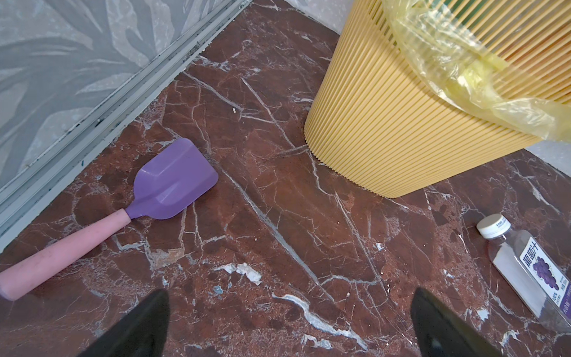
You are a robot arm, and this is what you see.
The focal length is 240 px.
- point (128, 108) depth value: 33.2 cm.
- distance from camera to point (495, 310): 35.1 cm.
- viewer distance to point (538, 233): 43.5 cm.
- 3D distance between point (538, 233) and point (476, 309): 22.3 cm.
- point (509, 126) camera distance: 16.4 cm.
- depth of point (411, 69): 18.3 cm.
